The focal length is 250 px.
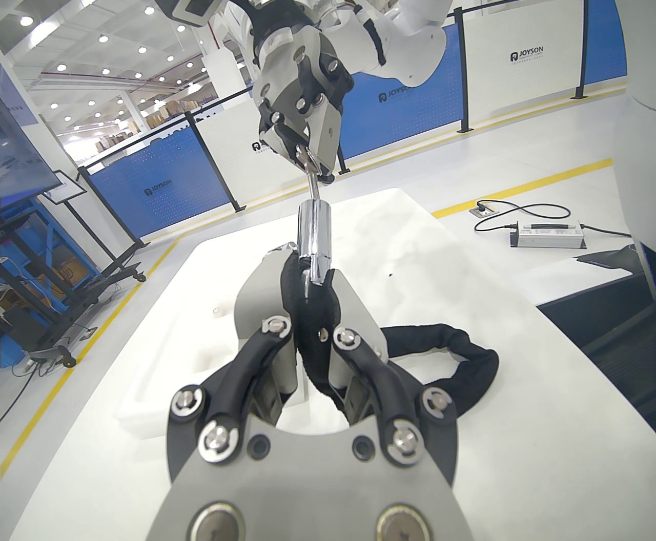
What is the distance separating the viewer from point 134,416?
24.0cm

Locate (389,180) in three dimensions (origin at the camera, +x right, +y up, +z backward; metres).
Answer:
(0.714, 0.889, -2.288)

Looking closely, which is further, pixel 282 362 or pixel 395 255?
pixel 395 255

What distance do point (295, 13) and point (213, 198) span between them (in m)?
3.291

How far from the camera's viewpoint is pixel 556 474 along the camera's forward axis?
15.1cm

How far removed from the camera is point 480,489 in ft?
0.524

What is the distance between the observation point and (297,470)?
0.054 metres

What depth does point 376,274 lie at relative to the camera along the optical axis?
0.385 meters

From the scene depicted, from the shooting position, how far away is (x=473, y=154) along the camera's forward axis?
82.81 inches

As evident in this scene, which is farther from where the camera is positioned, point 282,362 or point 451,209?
point 451,209

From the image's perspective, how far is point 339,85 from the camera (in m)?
0.169

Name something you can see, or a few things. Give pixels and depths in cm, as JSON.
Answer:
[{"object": "lock", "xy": [313, 229], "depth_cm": 12.6}]

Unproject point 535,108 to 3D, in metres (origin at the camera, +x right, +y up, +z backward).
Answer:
(2.469, 1.855, -2.511)

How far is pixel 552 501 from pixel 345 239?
1.431ft

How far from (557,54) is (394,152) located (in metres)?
2.025

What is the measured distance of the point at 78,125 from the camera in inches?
132.24

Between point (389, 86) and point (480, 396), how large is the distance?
3.144 m

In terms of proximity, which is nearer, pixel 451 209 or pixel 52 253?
pixel 451 209
